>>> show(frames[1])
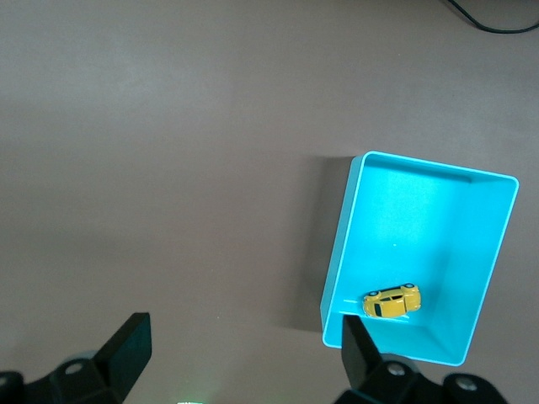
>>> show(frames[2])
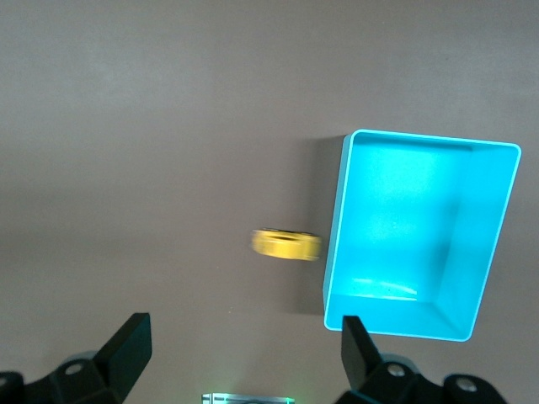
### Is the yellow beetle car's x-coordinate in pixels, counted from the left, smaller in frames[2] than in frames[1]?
yes

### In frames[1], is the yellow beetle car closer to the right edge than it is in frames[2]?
yes

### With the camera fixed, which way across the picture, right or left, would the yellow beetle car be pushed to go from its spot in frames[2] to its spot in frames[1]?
right

